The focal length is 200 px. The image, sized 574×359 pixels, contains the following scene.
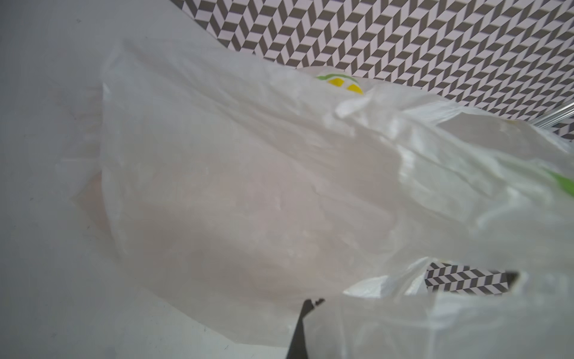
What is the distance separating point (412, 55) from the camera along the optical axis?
50.5 cm

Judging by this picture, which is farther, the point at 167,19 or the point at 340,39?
the point at 340,39

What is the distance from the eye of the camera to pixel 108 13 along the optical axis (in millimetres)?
300

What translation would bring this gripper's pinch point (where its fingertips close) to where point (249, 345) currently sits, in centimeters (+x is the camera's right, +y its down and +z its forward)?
(-6.9, 12.6, 15.6)

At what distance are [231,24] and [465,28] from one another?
527 millimetres

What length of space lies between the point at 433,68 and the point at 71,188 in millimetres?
724

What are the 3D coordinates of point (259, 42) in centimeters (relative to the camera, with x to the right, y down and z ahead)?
(-10.5, -32.8, 46.9)

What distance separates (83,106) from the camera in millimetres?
232

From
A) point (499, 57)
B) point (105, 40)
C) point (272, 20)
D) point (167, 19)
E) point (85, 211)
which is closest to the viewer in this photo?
point (85, 211)

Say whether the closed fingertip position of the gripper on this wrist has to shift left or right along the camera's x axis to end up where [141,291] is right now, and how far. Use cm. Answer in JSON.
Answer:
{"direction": "left", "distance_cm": 16.5}

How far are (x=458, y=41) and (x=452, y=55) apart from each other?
0.031 metres

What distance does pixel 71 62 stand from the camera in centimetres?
24.1

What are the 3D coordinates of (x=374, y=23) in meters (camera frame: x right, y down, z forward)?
(0.157, -0.354, 0.451)

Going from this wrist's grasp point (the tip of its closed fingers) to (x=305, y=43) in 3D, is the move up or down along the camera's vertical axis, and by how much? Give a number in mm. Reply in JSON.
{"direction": "up", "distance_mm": 380}

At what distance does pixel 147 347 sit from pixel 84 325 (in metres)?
0.053

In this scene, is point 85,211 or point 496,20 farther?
point 496,20

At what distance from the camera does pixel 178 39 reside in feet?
1.232

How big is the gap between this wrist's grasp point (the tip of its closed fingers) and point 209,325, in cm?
18.9

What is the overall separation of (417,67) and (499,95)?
28.6 centimetres

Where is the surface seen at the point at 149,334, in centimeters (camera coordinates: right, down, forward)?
(-15.1, 12.8, 19.6)

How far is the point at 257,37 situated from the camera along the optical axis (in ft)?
1.516

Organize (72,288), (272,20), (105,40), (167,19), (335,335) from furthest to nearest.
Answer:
(272,20)
(167,19)
(105,40)
(72,288)
(335,335)

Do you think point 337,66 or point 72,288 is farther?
point 337,66

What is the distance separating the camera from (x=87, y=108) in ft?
0.764

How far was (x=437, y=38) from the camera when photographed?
0.477 metres

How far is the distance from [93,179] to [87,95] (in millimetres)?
103

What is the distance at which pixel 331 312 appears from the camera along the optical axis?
3.28 inches
